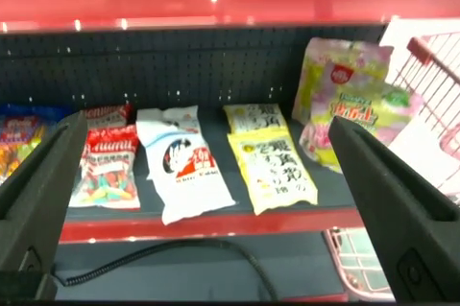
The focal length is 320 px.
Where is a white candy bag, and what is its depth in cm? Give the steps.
Pixel: (192, 191)
Edge pixels: (149, 169), (209, 150)
Size in the image = sqrt((209 - 149)^2 + (169 - 150)^2) = 63 px
Physical size ≈ 11.1 cm
Depth = focal length * physical size / size in the image = 320 * 11.1 / 63 = 56.4 cm
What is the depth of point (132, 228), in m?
0.53
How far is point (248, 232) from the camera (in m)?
0.55
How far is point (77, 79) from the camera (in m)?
0.65
